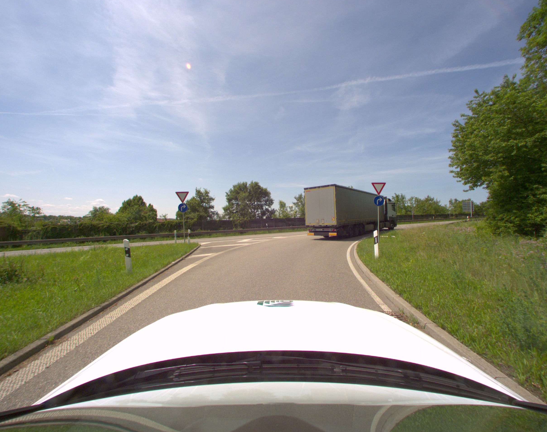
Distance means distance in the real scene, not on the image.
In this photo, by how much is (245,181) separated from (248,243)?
1110 inches

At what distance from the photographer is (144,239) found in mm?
23275

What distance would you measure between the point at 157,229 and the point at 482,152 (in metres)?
27.6

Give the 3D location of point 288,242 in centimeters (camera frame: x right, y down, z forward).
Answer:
(103, 180, 1494)

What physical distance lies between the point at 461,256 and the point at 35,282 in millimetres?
10637

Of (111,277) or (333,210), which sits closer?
(111,277)

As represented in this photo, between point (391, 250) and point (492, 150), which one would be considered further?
point (492, 150)

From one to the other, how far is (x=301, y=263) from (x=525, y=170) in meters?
13.8

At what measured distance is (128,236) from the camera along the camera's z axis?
857 inches

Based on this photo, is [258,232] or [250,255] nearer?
[250,255]

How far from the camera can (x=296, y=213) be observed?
3561cm

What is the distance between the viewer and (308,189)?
16.4m

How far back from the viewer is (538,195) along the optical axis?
10.8m

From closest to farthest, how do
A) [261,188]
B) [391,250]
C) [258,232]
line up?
[391,250], [258,232], [261,188]

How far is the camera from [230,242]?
16351 millimetres

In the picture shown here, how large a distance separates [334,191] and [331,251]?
6.09 metres

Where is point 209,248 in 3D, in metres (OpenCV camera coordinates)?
(-3.77, 1.87, 13.03)

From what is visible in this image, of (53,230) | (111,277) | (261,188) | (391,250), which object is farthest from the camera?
(261,188)

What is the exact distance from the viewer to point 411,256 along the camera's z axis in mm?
7849

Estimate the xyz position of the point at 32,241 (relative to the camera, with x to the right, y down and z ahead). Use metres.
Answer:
(-20.47, 2.11, 18.54)

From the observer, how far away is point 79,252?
10932 mm

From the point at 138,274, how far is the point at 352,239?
45.5ft

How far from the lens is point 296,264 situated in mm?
7351
